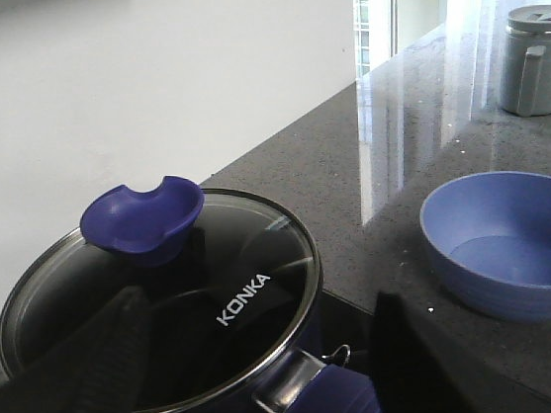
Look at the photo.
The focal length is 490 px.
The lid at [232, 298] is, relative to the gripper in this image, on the left.
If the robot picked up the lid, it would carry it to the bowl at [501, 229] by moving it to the right in the frame.
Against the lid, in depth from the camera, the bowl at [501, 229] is farther.
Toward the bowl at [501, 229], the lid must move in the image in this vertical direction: up.
